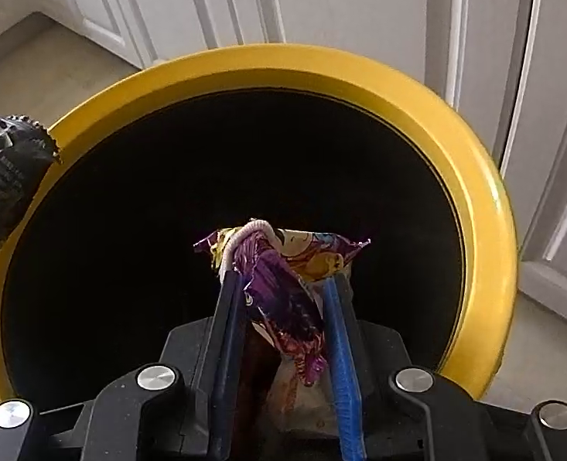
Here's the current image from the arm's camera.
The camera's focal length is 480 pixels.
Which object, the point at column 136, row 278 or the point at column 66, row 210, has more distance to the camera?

The point at column 136, row 278.

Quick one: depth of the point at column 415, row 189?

24.7 centimeters.

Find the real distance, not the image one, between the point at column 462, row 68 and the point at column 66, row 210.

35.9 centimeters.

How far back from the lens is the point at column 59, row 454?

6.8 centimeters.

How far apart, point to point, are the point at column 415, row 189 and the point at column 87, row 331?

22.5 centimeters.

